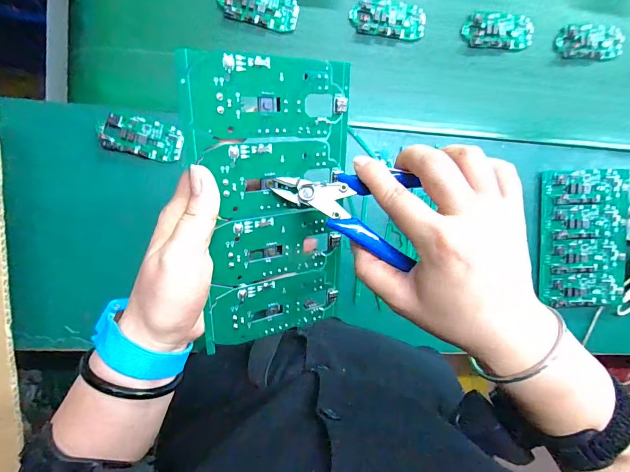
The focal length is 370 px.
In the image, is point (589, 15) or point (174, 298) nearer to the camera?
point (174, 298)

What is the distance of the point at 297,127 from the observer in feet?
0.79

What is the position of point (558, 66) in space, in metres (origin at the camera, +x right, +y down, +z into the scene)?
(0.338, -0.234, 0.517)

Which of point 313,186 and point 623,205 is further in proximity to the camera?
point 623,205

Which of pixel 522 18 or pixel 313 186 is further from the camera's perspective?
pixel 522 18

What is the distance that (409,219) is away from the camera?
0.676ft

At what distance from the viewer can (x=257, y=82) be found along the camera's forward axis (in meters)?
0.22

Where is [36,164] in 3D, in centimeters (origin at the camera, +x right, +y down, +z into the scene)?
(-33.2, -8.5, 45.0)

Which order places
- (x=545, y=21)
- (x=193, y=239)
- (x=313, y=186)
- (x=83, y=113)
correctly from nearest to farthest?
1. (x=193, y=239)
2. (x=313, y=186)
3. (x=83, y=113)
4. (x=545, y=21)

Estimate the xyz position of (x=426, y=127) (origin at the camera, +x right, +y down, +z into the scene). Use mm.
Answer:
(150, -146, 504)

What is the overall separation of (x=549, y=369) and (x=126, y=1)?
1.891 feet

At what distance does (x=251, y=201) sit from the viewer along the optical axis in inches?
9.47

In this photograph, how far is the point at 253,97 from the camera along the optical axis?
0.724 feet

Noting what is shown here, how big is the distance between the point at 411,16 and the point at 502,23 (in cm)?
12.3

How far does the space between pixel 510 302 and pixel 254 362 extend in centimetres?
22.4

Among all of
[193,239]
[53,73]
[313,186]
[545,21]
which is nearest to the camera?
[193,239]

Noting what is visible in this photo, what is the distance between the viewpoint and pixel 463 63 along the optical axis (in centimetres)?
49.7

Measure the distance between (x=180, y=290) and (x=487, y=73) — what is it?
49.6 cm

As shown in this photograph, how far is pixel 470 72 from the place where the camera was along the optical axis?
500 mm

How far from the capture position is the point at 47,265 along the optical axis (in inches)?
17.95

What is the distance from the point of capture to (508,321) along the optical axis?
0.675 feet

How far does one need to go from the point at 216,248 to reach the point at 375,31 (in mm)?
389

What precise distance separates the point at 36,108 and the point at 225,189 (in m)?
0.36
